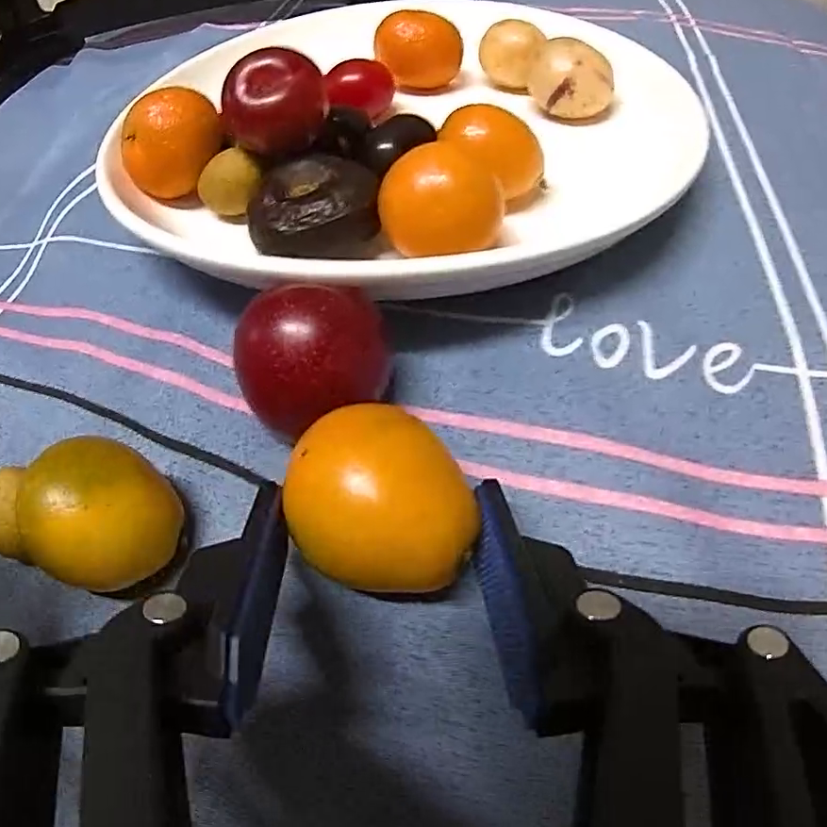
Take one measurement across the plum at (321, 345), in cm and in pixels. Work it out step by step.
Real size ≈ 3.8 cm
Edges: (239, 385), (381, 317)
Size in pixels = √((381 - 239)² + (385 - 317)²) = 157 px
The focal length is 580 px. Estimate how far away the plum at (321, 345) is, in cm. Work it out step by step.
Depth = focal length · real size / size in pixels = 580 · 3.8 / 157 = 14.0 cm
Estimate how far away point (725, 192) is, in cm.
19.4
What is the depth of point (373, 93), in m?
0.237
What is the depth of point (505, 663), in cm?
8.4
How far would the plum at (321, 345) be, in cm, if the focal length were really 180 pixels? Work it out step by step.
Depth = focal length · real size / size in pixels = 180 · 3.8 / 157 = 4.4 cm
